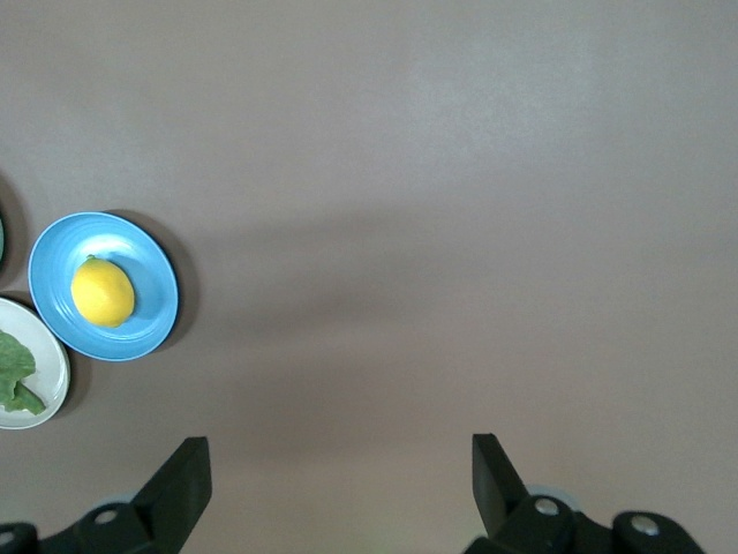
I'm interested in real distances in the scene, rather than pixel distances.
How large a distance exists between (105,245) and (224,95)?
9.61 inches

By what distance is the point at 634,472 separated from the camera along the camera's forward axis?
60.0 centimetres

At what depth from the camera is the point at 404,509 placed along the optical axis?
0.646 meters

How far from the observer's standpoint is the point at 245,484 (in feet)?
2.157

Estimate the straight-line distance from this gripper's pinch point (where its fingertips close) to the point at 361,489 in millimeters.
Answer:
539

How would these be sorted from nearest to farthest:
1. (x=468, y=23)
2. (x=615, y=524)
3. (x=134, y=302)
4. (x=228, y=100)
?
1. (x=615, y=524)
2. (x=468, y=23)
3. (x=228, y=100)
4. (x=134, y=302)

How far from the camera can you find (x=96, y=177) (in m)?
0.555

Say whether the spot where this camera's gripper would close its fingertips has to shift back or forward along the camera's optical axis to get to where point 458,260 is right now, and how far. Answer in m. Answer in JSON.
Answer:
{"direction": "forward", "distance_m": 0.381}

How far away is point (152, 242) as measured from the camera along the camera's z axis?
0.549 m

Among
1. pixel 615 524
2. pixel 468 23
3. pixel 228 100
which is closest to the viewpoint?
pixel 615 524

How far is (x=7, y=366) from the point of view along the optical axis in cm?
61.6

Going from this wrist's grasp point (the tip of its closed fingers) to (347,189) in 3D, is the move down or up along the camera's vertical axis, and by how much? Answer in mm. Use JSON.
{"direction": "up", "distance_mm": 166}

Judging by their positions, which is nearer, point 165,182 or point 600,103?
point 600,103

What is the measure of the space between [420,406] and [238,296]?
0.928 ft

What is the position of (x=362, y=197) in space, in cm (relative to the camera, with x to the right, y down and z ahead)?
(-1.1, -9.7, 53.5)

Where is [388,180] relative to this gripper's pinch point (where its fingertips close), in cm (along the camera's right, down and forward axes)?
(3.0, -17.6, 36.4)

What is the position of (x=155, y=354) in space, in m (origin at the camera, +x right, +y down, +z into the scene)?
(-0.299, 0.105, 0.613)

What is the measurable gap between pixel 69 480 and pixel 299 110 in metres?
0.658

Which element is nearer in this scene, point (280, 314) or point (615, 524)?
point (615, 524)

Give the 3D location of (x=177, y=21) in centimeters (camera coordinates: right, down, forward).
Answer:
(-22.1, -29.2, 50.1)

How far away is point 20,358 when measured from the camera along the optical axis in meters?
0.617

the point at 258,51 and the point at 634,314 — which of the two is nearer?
the point at 258,51

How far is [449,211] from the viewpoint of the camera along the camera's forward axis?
20.89 inches

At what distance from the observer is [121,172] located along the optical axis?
1.808 feet

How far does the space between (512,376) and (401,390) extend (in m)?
0.146

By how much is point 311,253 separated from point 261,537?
0.457 metres

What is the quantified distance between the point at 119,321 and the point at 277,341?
0.643 feet
